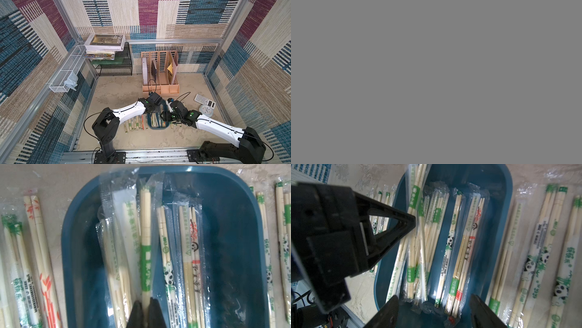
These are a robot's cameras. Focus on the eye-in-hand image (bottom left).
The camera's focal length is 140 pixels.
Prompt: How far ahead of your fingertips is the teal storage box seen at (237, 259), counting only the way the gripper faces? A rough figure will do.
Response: 0.05 m.

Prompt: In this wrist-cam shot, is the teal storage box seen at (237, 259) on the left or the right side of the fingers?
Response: From what I can see, right.

